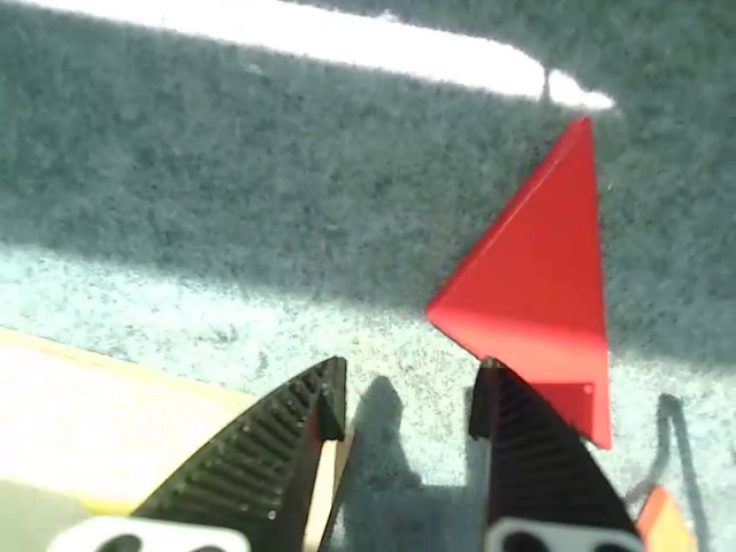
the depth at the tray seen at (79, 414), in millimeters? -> Roughly 159 millimeters.
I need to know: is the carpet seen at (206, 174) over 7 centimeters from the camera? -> yes
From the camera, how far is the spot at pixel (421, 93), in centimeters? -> Roughly 14.2 centimeters from the viewpoint.
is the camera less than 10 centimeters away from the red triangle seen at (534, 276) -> no
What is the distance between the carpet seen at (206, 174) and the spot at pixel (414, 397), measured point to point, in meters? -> My estimate is 0.090 meters.
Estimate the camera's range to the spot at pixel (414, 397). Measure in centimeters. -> The spot at pixel (414, 397) sits about 15.8 centimeters away.
